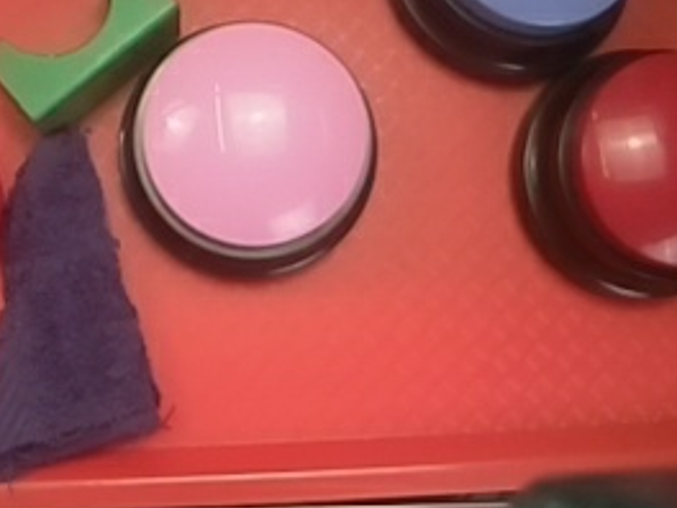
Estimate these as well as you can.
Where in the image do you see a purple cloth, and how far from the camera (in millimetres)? (62, 327), 268 mm
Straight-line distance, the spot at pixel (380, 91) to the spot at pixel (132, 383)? ~136 mm
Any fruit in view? no
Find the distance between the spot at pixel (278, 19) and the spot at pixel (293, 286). ~95 mm
